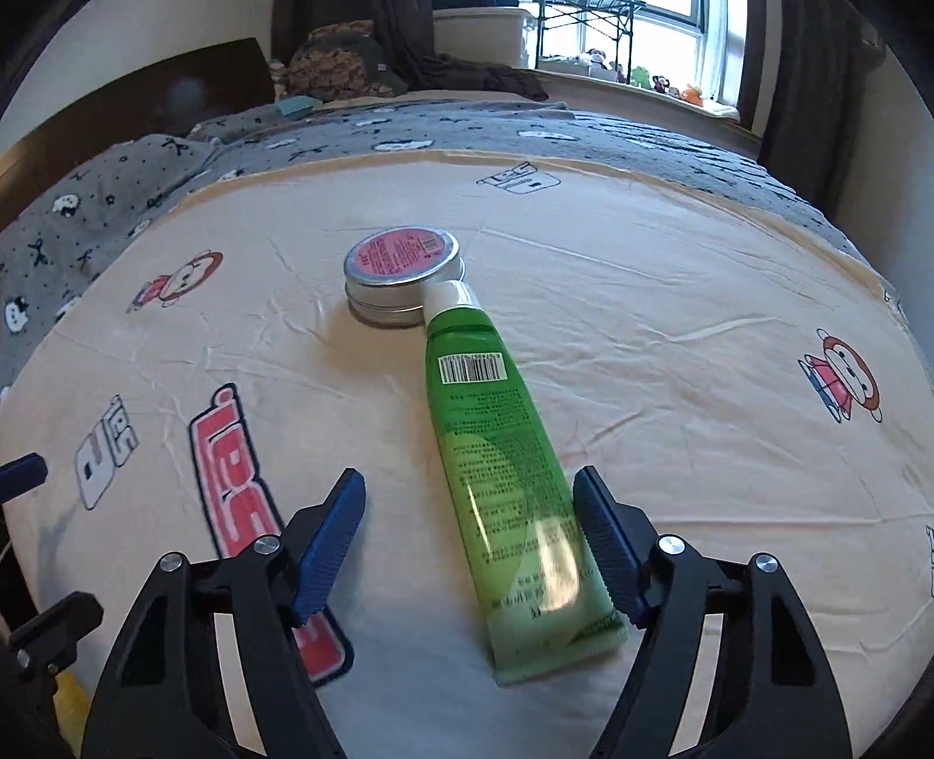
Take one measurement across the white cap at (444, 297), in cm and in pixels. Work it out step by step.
Real span ≈ 2.4 cm
Edge pixels: (423, 305), (472, 289)
Span in the image = √((472 − 423)² + (305 − 289)²) = 52 px
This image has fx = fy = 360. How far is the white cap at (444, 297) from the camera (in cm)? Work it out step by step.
Distance = focal length × real span ÷ span in the image = 360 × 2.4 ÷ 52 = 16.6 cm
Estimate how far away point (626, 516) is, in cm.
8.7
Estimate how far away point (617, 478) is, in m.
0.13
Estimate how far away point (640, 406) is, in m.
0.15
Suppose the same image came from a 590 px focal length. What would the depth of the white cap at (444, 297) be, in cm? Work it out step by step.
Distance = focal length × real span ÷ span in the image = 590 × 2.4 ÷ 52 = 27.2 cm
